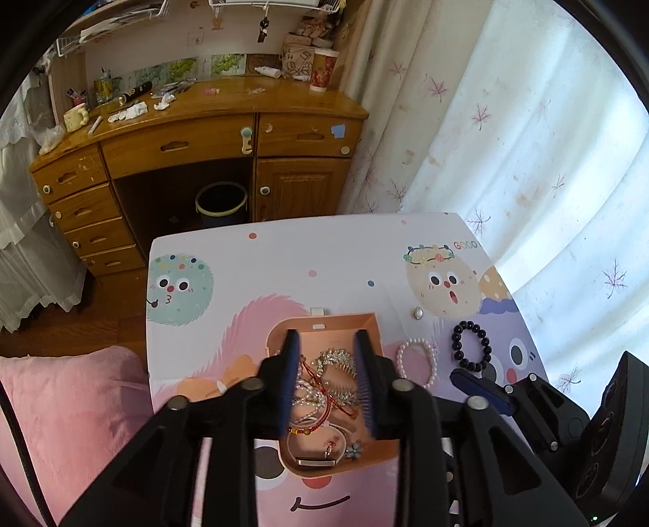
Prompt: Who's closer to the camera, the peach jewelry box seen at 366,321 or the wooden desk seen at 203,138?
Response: The peach jewelry box.

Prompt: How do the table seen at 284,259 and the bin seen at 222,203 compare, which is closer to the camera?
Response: The table.

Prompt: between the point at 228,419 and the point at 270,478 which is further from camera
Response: The point at 270,478.

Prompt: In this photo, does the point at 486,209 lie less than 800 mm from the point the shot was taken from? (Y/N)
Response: Y.

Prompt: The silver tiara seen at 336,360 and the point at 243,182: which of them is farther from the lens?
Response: The point at 243,182.

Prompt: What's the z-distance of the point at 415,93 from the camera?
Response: 481 mm.

